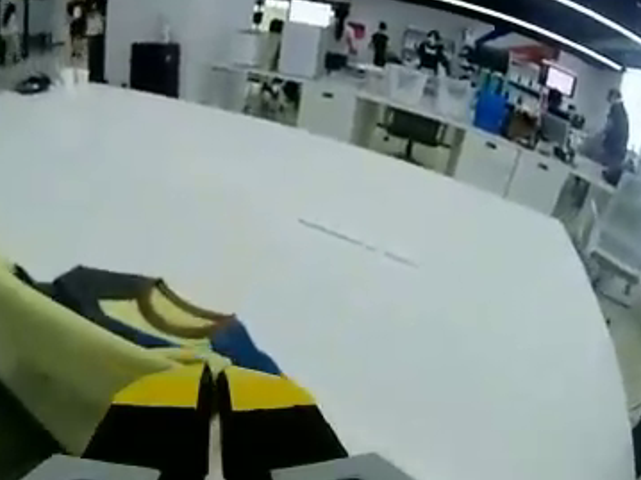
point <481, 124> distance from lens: 234.5 cm.
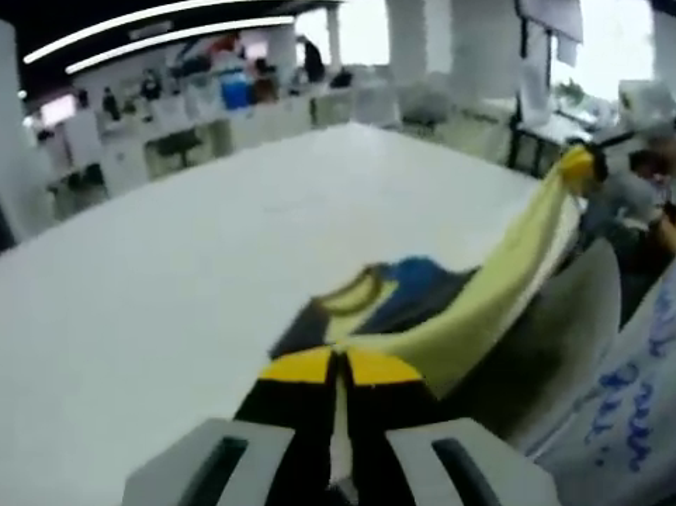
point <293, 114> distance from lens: 249.2 cm.
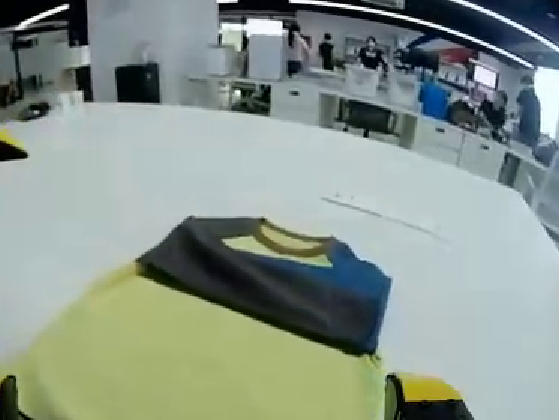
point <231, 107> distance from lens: 342.6 cm.
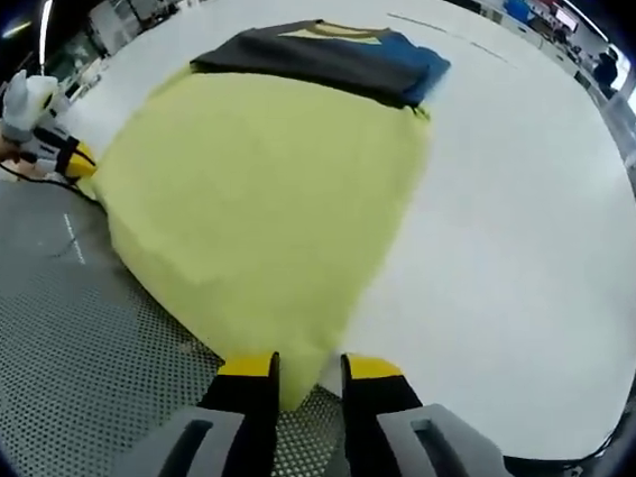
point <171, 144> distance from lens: 19.2 cm.
